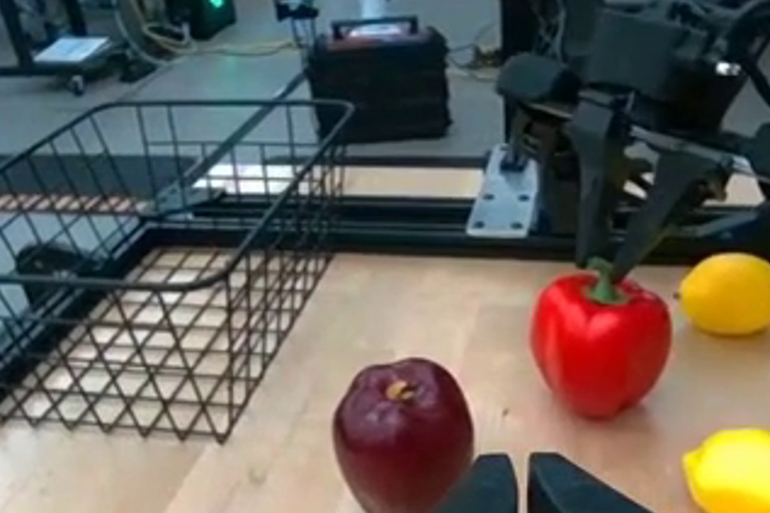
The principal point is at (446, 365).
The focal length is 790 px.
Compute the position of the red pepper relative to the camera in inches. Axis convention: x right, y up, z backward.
3.3, 1.0, -17.1

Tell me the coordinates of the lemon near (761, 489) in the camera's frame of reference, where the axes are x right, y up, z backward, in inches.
5.9, -2.3, -14.6

